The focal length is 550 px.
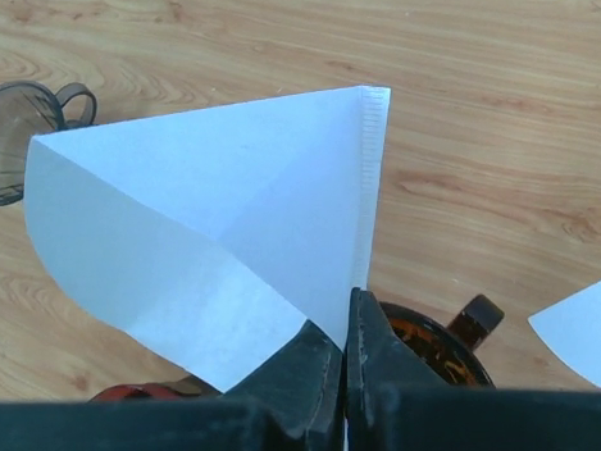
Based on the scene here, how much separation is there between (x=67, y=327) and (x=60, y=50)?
0.28 metres

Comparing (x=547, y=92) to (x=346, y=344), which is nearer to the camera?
(x=346, y=344)

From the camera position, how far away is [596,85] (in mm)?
397

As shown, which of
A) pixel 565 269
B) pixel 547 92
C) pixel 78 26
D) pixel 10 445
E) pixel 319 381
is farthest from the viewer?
pixel 78 26

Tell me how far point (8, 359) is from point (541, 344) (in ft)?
1.49

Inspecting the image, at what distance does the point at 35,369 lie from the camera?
1.638 ft

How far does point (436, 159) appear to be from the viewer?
424mm

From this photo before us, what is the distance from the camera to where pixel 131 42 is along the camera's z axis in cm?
54.9

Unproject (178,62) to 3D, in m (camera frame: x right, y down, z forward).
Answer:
(-0.112, -0.152, 0.526)

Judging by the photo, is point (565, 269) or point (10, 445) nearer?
point (10, 445)

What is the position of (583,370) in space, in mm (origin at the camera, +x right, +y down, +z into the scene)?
(193, 99, 357)

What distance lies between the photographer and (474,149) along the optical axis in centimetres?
41.6

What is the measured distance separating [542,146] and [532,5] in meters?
0.12

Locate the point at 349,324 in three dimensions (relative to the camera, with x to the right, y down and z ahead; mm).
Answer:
(10, 20, 111)

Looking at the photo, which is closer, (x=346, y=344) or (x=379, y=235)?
(x=346, y=344)

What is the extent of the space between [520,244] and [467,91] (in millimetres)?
129

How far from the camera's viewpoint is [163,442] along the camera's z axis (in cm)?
3.3

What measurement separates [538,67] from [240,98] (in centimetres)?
25.1

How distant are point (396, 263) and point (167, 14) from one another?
33.2cm

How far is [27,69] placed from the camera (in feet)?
1.92

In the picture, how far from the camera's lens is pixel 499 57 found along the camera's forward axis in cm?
42.6

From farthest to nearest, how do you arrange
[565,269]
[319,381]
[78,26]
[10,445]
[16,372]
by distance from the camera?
[78,26] > [16,372] > [565,269] > [319,381] > [10,445]

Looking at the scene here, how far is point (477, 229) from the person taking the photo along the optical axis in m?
0.40
